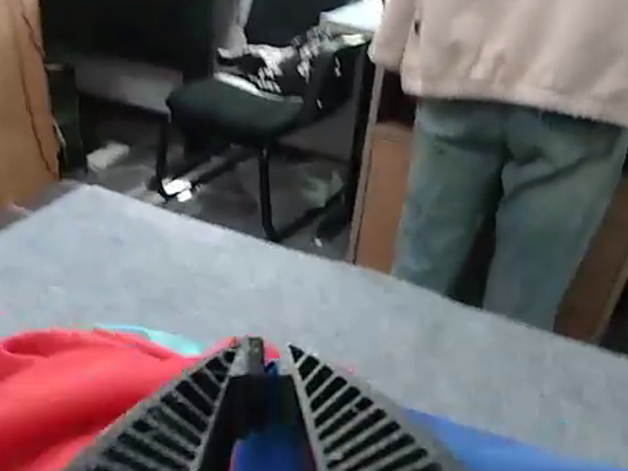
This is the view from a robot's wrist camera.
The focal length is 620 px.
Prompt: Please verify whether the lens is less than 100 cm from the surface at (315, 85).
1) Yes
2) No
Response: 2) No

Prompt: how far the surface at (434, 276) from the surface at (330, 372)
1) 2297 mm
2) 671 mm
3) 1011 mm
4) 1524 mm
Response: 3) 1011 mm

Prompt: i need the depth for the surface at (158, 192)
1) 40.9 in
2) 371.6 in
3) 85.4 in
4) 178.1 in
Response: 3) 85.4 in

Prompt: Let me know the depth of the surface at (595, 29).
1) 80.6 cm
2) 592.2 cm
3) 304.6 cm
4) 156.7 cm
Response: 1) 80.6 cm

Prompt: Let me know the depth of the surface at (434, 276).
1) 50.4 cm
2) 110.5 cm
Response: 2) 110.5 cm

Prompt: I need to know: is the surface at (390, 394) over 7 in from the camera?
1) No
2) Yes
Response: 2) Yes

